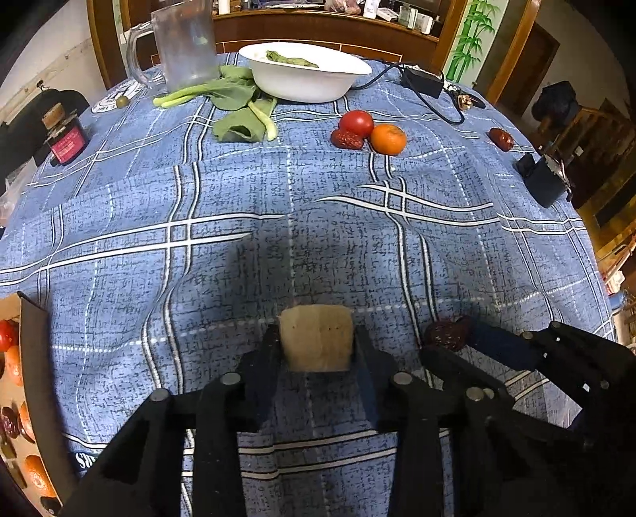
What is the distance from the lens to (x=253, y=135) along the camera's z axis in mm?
170

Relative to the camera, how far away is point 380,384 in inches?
2.99

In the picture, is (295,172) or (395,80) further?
(395,80)

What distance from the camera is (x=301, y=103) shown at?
227mm

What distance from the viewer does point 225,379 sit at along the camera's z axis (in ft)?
0.25

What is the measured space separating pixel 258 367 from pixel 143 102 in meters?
0.40

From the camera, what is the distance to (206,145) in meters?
0.17

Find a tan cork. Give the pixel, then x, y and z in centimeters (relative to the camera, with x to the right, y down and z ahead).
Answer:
(317, 343), at (0.0, 3.1, 9.8)

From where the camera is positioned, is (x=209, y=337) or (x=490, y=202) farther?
(x=490, y=202)

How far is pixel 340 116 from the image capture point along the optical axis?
0.22 meters

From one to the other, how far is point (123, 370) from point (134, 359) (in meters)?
0.01

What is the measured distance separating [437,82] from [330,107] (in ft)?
0.78

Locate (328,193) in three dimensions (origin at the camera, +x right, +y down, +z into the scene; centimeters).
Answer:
(0.8, -5.4, 17.1)

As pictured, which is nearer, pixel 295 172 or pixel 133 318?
pixel 133 318

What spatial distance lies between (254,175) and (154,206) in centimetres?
8.3

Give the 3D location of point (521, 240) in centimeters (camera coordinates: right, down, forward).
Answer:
(20.6, -2.7, 18.1)

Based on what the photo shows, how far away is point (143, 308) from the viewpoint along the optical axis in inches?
4.65

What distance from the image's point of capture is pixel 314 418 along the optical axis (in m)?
0.11
